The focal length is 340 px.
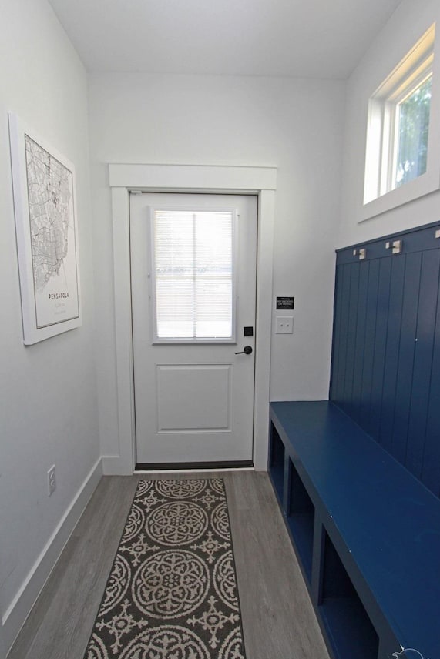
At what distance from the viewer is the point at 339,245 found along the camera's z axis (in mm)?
2358

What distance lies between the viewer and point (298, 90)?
223cm

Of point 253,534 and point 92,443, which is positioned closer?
point 253,534

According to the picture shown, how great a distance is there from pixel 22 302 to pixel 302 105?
82.8 inches

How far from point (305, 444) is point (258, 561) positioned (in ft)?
2.05

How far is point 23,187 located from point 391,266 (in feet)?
5.56

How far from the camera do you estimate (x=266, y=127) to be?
88.8 inches

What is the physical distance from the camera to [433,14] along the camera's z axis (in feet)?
4.55

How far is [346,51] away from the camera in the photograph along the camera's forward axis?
1.97 metres

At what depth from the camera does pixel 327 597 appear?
141cm

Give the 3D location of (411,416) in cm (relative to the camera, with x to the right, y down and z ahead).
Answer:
(86, 39, 151)

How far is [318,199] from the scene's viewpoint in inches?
92.1

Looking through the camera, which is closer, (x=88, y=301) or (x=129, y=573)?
(x=129, y=573)

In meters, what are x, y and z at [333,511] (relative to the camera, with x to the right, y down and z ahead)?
(0.43, 0.69, 1.28)

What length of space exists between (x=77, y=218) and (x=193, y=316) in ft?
3.10

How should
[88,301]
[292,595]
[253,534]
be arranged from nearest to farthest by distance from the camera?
[292,595], [253,534], [88,301]

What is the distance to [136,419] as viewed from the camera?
2.52m

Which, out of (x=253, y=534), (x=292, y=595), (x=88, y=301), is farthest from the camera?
(x=88, y=301)

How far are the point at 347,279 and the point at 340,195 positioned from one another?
0.61 meters

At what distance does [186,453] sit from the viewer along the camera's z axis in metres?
2.57

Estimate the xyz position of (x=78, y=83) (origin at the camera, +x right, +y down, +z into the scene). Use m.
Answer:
(-0.84, -1.47, 2.06)

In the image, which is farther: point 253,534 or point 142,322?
point 142,322

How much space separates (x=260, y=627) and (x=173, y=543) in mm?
617
